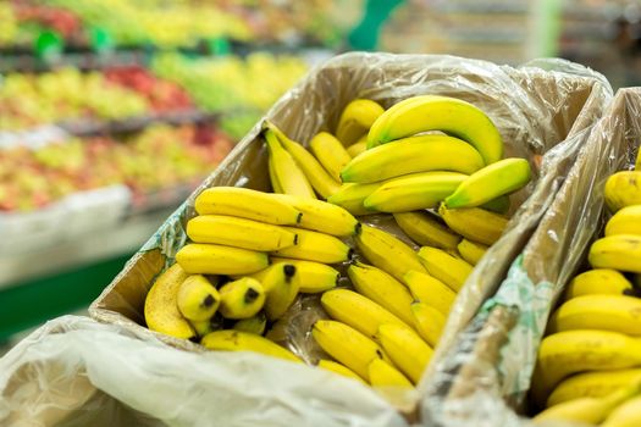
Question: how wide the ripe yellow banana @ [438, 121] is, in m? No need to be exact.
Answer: Roughly 0.04 m.

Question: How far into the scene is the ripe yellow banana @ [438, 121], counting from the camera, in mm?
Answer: It's about 1418 mm away.

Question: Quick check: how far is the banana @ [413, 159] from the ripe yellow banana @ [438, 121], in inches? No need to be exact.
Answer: About 2 in apart.

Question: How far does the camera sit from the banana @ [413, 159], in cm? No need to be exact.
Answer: 141 cm or so.

